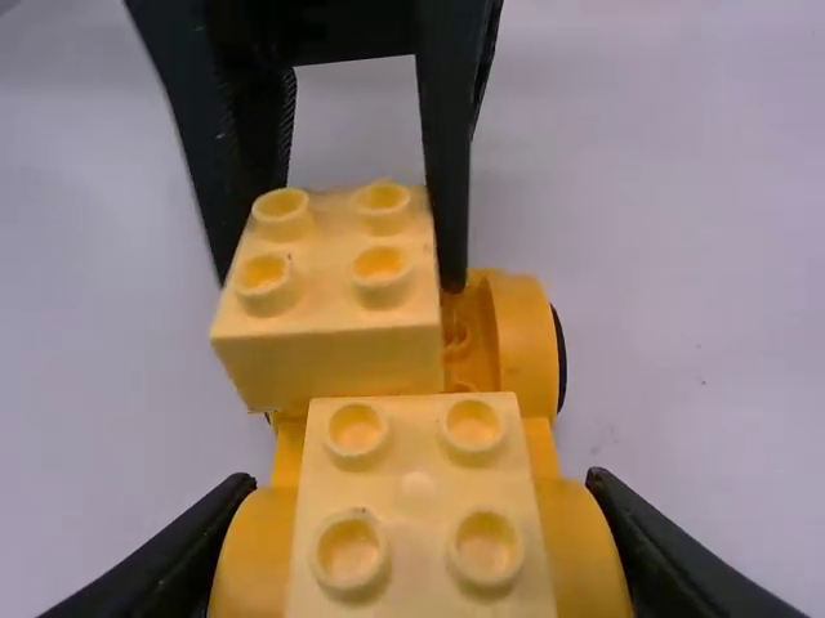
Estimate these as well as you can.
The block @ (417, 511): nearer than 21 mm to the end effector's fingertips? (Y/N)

N.

